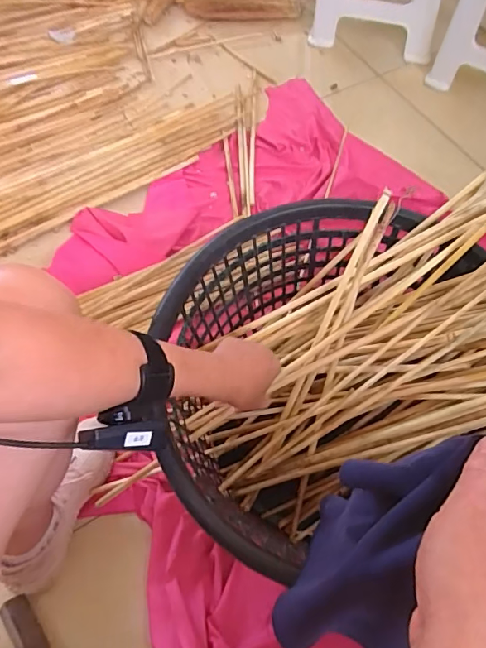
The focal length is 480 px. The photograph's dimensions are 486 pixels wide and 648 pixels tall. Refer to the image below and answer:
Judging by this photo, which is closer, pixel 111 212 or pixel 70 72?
pixel 111 212

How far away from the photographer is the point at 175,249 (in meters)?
0.92

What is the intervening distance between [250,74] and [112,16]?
1.330 feet

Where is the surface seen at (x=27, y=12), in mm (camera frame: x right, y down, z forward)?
(-533, -783, 1309)

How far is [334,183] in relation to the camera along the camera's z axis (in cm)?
96.9

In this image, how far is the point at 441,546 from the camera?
0.695 feet

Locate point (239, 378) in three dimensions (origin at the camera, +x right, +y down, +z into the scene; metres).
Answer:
(-0.002, 0.056, 0.483)

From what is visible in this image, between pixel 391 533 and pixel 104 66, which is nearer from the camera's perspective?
pixel 391 533

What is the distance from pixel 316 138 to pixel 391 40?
371 mm

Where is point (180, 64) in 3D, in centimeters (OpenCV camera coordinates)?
(-14.4, -62.9, 121.8)

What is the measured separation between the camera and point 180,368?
42.5cm

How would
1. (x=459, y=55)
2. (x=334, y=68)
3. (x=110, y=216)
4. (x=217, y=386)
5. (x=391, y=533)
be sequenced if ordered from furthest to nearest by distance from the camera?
1. (x=334, y=68)
2. (x=459, y=55)
3. (x=110, y=216)
4. (x=217, y=386)
5. (x=391, y=533)

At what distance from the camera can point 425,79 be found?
1.15 meters

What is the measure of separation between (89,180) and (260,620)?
85.3 centimetres

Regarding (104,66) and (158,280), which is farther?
(104,66)

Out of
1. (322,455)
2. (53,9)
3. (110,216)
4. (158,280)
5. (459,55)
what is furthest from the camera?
(53,9)

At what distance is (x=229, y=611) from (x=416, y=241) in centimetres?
55.0

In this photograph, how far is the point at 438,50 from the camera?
3.652ft

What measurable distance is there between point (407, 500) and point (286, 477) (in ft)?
1.17

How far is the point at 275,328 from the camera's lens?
0.63 m

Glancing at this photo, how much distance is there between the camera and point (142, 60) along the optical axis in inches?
47.77

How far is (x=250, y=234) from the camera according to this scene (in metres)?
0.66

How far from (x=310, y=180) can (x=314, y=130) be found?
0.14 meters
